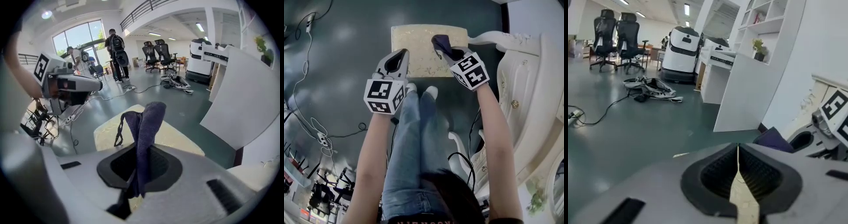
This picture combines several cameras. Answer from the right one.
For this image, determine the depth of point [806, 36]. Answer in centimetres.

about 44 cm

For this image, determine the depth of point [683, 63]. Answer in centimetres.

about 178 cm

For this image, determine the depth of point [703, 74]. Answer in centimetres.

about 171 cm

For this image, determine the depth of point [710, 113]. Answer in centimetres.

about 129 cm

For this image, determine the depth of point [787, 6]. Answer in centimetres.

about 37 cm

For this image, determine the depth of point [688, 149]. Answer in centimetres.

about 78 cm

